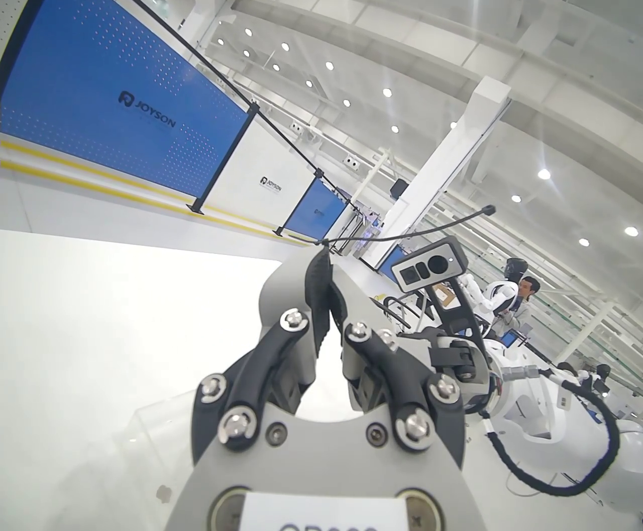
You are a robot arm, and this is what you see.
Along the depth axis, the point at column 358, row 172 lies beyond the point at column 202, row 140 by 3.8 m.
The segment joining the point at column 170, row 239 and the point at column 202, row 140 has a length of 0.9 m.
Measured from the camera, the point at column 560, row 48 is 3.2 m away.
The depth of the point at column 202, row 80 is 1.6 m.
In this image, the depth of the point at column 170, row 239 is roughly 1.7 m.
